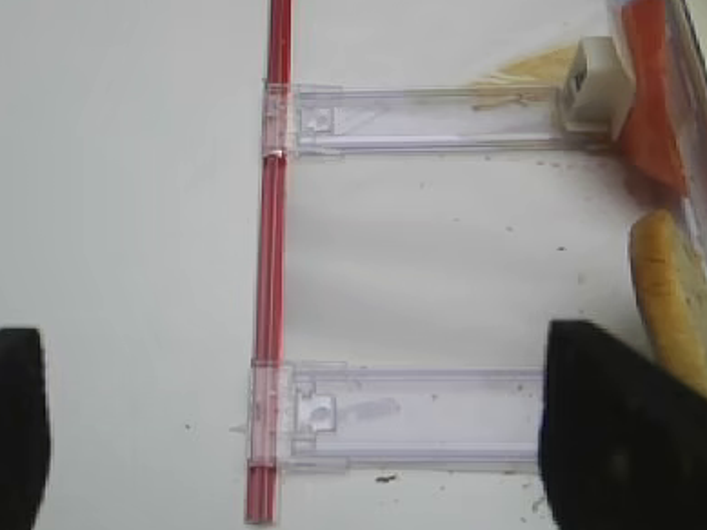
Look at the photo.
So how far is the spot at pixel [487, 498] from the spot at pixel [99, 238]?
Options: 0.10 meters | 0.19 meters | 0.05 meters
0.19 meters

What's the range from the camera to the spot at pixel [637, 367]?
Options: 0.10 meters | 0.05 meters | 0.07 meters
0.10 meters

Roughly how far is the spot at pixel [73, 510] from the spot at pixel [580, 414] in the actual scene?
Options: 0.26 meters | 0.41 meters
0.26 meters

